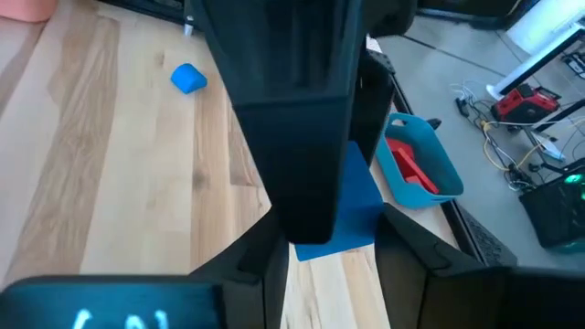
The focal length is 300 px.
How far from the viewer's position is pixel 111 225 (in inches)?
10.69

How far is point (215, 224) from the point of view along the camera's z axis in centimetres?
31.6

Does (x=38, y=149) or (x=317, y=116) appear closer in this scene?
(x=317, y=116)

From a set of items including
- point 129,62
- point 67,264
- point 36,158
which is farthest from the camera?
point 129,62

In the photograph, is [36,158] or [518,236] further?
[518,236]

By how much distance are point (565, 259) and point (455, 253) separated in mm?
3185

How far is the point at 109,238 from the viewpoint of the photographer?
264 millimetres

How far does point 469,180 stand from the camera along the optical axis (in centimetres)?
240.4

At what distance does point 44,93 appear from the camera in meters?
0.317

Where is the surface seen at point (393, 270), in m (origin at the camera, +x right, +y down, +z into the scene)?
(0.026, 0.028, 0.078)

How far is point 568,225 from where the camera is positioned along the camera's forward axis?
7.483ft

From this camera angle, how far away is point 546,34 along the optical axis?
417.7 cm

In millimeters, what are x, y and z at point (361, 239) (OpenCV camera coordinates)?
(22, 25, 99)

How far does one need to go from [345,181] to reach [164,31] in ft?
1.559

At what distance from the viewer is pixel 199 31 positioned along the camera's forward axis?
19.39 inches

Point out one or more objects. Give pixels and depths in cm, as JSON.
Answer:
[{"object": "flat blue block", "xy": [358, 203], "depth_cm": 9.3}]

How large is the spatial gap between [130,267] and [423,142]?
490 mm

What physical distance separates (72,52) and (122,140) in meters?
0.146
